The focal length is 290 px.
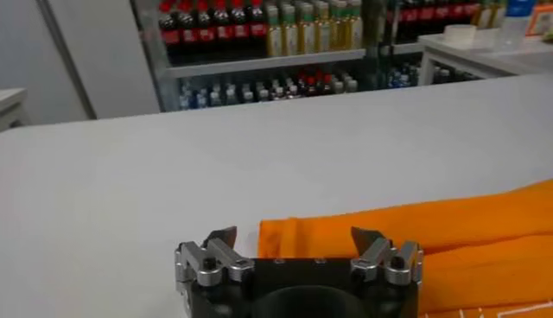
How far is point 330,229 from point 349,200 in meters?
0.067

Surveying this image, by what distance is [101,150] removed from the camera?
1.566ft

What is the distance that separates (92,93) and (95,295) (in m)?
1.905

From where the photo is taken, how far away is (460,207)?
293mm

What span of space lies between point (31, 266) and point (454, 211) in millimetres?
431

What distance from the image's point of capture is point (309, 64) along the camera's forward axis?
1.429m

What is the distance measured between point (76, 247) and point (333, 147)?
0.350 metres

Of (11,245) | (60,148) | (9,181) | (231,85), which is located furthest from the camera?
(231,85)

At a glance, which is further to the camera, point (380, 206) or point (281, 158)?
point (281, 158)

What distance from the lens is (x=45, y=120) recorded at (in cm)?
182.0

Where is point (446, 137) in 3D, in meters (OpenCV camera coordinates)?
(0.265, -0.040, 0.442)

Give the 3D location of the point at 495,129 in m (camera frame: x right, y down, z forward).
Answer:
(0.351, -0.055, 0.452)

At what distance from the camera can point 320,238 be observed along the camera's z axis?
0.276 meters

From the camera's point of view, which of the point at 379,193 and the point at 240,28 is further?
the point at 240,28

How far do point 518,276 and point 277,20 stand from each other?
120.5cm

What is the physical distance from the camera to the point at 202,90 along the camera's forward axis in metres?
1.416

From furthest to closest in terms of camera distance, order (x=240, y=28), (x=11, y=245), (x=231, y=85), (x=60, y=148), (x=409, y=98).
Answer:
(x=231, y=85), (x=240, y=28), (x=409, y=98), (x=60, y=148), (x=11, y=245)

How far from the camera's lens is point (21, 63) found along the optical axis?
1633 mm

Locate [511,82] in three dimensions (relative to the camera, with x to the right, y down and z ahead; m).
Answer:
(0.516, -0.177, 0.619)

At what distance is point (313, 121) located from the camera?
20.43 inches

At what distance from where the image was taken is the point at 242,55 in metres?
1.225

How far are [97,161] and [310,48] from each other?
1039mm

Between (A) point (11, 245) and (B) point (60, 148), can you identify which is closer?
(A) point (11, 245)
